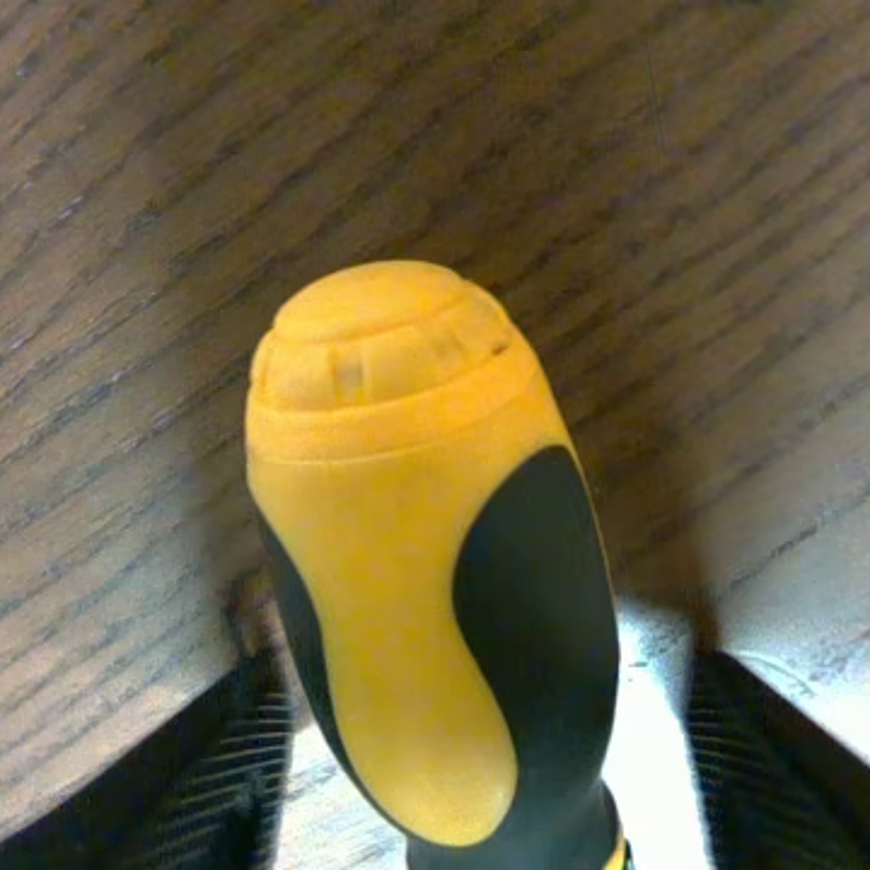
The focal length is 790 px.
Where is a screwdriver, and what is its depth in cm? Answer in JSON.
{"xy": [428, 528], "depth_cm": 6.3}
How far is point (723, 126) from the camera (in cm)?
7.5
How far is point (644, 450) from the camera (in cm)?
8.6
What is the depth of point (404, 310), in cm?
6.4
